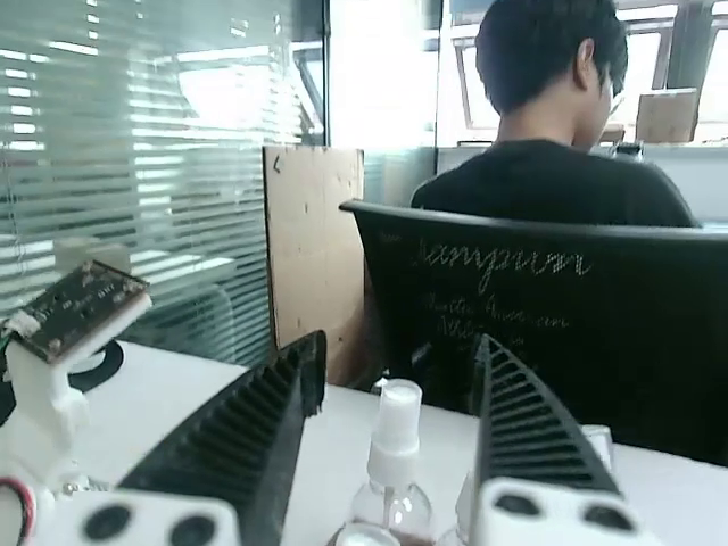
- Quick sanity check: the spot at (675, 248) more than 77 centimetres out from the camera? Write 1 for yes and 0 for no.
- 0
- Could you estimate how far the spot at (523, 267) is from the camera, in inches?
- Around 21.8 inches
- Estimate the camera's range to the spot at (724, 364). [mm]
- Around 527 millimetres
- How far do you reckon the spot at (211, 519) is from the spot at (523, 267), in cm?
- Around 52.0 centimetres
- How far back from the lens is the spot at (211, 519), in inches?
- Around 2.9 inches
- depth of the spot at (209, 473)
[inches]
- Around 3.4 inches
